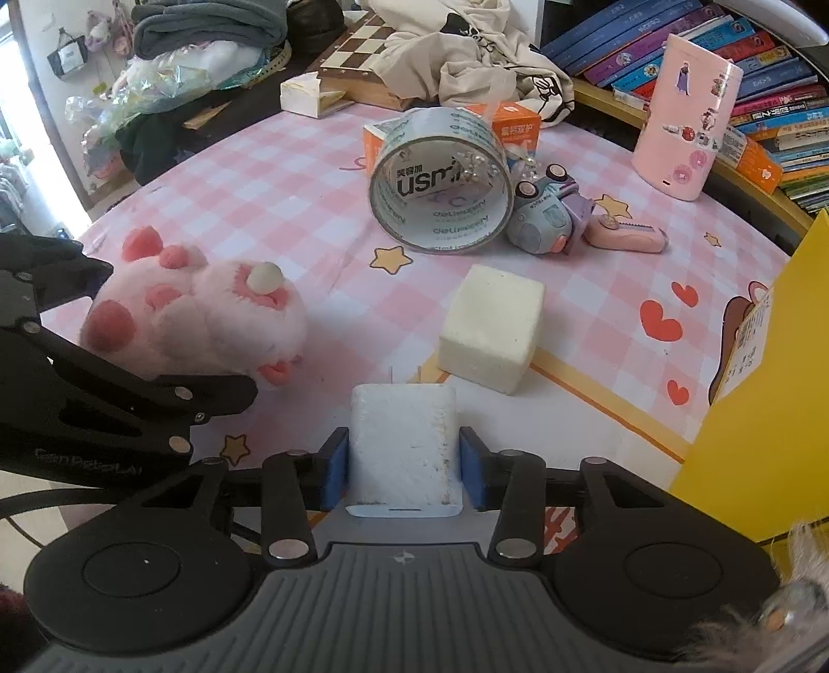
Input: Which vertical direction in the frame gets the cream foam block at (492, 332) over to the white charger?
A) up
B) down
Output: B
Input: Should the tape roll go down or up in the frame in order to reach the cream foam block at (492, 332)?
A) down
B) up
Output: A
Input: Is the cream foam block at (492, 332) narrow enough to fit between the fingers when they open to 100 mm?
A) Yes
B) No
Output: A
